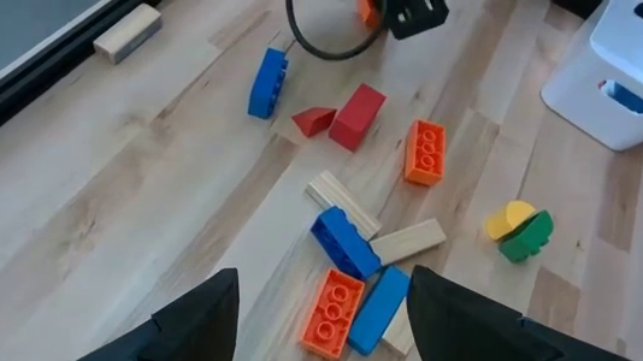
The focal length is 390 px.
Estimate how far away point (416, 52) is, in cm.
48.6
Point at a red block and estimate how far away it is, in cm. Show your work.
Location: (355, 118)
Edges: (340, 143), (372, 89)
Apparent size = sqrt((372 - 340)^2 + (143 - 89)^2) = 63 px
Physical size: about 6.6 cm
Depth = focal length * physical size / apparent size = 390 * 6.6 / 63 = 40.9 cm
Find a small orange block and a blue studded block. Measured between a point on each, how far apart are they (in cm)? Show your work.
Small orange block: pixel (342, 289), depth: about 32.0 cm
Blue studded block: pixel (355, 259), depth: about 32.0 cm
Difference across the image: about 2.7 cm
Depth difference = 32.0 - 32.0 = 0.0 cm
Total distance = sqrt(difference across the image^2 + depth difference^2) = sqrt(2.7^2 + 0.0^2) = 2.7 cm
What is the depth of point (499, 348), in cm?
6.6
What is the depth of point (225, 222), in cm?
34.6
